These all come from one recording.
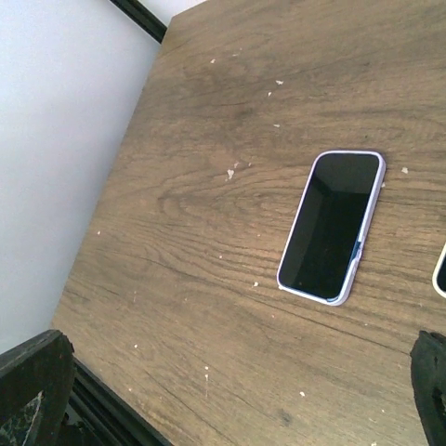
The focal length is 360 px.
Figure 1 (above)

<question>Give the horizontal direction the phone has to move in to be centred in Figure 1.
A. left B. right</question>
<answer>A.</answer>
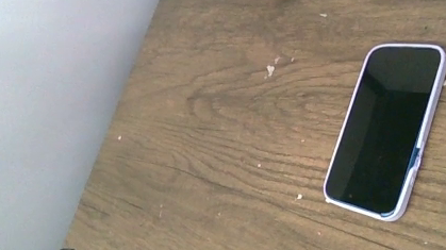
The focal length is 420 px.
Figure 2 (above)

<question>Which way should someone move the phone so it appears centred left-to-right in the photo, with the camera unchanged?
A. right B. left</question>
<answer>B.</answer>
